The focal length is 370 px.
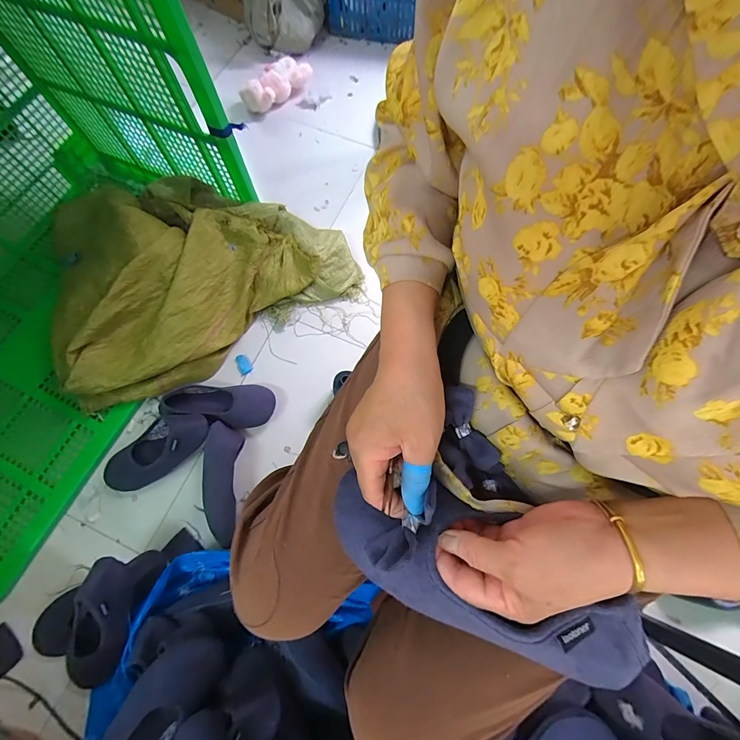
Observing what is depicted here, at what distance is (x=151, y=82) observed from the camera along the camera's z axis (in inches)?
28.71

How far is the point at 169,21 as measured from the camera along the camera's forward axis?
1.986 feet

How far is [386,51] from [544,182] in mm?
1521

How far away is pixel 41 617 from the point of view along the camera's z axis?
731 millimetres

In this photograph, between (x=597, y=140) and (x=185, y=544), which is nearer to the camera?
(x=597, y=140)

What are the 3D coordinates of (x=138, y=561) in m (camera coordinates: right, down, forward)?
(-0.451, 0.373, 0.713)

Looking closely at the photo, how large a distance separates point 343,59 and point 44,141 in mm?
938

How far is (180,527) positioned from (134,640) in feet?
0.653

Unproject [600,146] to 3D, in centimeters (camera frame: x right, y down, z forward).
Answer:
(10.5, -10.2, 16.7)

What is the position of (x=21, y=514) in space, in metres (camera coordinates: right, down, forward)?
(-0.748, 0.309, 0.786)

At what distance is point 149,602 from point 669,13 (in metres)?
0.919

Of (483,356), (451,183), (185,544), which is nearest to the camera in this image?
(451,183)

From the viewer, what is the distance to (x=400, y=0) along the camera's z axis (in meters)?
1.213

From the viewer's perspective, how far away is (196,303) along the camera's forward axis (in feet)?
2.711

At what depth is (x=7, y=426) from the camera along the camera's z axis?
0.837m

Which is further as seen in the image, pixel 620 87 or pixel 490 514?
pixel 490 514

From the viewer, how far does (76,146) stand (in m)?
0.992

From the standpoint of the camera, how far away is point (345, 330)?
921mm

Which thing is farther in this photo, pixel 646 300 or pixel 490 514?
pixel 490 514

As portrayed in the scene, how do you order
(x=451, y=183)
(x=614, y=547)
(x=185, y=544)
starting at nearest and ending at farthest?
1. (x=614, y=547)
2. (x=451, y=183)
3. (x=185, y=544)

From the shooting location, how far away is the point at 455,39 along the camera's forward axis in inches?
7.42

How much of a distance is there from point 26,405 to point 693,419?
1.163 metres

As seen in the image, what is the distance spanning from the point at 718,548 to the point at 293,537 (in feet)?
0.970
